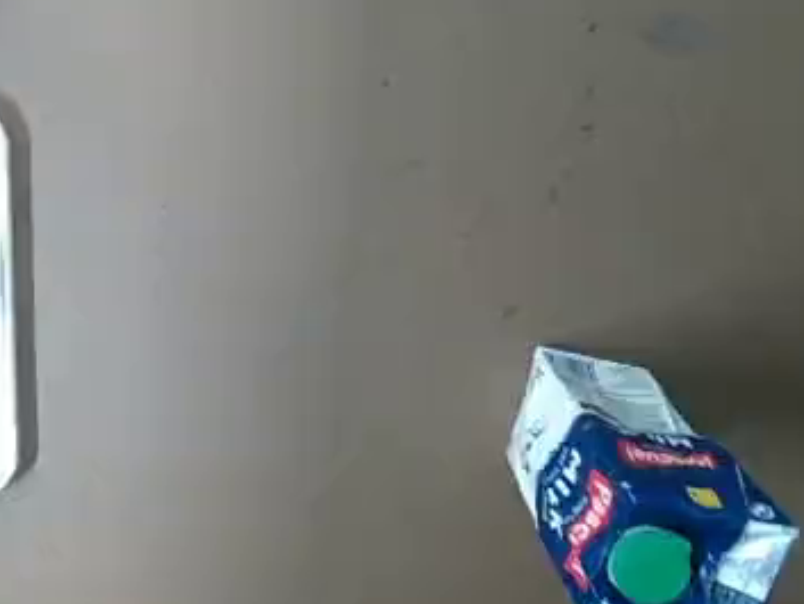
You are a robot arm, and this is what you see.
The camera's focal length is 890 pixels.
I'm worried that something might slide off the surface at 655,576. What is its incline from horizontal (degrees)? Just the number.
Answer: 3
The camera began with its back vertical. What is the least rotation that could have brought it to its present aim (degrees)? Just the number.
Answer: 82
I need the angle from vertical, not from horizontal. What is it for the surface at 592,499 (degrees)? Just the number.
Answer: 14
